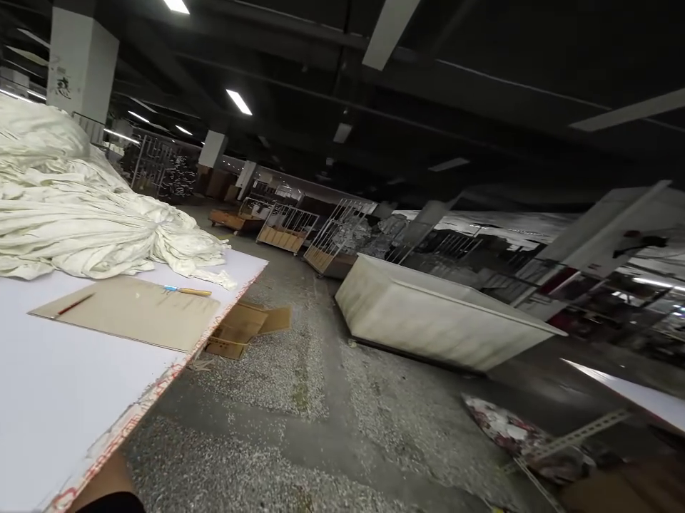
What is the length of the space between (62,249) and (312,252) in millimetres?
3566

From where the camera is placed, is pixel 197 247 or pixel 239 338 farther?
pixel 239 338

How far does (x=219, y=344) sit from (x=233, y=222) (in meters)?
3.312

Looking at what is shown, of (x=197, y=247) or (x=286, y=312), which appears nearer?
(x=197, y=247)

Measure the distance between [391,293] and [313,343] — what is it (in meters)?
0.783

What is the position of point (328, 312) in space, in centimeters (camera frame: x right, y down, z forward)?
(-15.9, 79.7, 246.6)

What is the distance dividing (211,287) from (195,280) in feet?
0.217

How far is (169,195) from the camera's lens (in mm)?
4045

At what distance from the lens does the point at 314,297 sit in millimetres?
2623

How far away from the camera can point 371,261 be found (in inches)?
83.06

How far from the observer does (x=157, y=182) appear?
3438mm

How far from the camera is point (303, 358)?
1.536 m

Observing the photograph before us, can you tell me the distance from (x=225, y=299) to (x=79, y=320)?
0.330 m

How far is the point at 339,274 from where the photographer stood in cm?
380.1

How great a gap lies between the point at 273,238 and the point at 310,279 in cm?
131.5

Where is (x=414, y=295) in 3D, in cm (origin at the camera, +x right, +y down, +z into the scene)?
(46.0, 35.5, 175.3)

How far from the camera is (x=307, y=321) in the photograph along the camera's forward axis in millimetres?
2082

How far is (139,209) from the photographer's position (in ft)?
1.795

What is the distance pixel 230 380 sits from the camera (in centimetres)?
108.3

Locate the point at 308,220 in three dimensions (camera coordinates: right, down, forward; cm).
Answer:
(-68.2, -99.0, 461.2)
